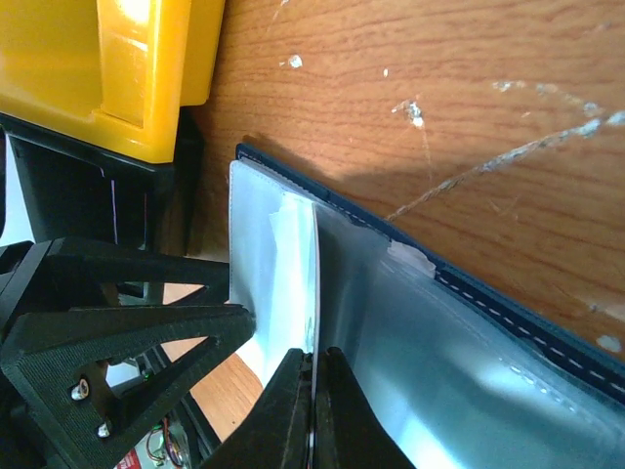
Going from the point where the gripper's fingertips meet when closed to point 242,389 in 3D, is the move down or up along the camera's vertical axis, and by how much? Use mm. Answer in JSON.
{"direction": "down", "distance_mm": 59}

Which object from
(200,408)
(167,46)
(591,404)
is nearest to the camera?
(591,404)

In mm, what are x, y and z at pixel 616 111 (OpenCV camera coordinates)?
(46, -18, 57)

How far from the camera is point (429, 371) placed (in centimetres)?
8.5

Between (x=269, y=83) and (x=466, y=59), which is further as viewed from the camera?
(x=269, y=83)

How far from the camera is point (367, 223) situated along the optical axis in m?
0.103

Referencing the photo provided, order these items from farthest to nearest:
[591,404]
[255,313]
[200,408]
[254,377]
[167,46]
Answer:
[200,408] > [254,377] > [255,313] > [167,46] > [591,404]

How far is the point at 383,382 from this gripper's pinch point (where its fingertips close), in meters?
0.019

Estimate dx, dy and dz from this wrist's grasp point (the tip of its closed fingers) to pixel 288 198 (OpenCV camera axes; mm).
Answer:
(-9, -43, 26)

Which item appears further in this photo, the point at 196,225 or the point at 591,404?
the point at 196,225

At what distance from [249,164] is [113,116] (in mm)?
52

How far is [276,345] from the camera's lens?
144mm

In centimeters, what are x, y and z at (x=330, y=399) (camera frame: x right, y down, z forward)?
(0.3, 2.9, 6.7)

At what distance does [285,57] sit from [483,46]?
68mm

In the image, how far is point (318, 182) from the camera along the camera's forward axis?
121 mm

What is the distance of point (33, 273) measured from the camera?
148 millimetres

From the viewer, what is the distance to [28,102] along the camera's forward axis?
0.455 ft

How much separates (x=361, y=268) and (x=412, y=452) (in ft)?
0.157

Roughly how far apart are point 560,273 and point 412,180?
0.037 meters

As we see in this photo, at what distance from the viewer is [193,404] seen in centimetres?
35.0

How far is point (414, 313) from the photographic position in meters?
0.087

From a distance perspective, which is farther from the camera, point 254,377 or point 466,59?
point 254,377

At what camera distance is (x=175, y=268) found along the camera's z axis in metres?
0.175

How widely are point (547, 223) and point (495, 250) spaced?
0.012 meters

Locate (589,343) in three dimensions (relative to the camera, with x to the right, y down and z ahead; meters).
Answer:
(0.049, 0.020, 0.067)

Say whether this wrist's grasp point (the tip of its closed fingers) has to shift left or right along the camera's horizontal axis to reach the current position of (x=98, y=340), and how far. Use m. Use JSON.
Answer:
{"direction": "left", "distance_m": 0.070}

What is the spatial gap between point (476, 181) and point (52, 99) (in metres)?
0.149
